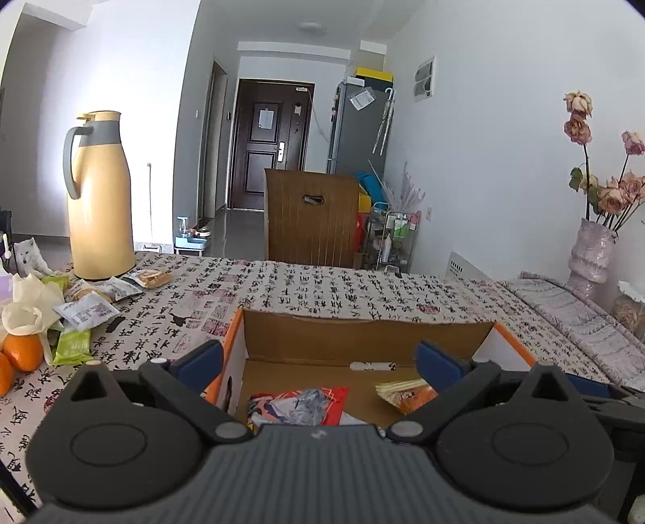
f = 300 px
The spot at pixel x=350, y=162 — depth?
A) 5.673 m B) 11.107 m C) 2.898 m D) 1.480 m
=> C
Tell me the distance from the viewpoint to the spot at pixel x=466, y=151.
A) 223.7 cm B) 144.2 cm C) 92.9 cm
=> B
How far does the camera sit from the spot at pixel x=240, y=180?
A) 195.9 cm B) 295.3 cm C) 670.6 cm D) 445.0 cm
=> D
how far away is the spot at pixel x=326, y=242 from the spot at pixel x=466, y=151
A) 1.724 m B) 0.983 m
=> B
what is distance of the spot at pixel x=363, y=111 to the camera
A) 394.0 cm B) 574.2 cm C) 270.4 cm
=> C
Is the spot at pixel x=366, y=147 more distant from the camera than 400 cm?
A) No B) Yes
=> A
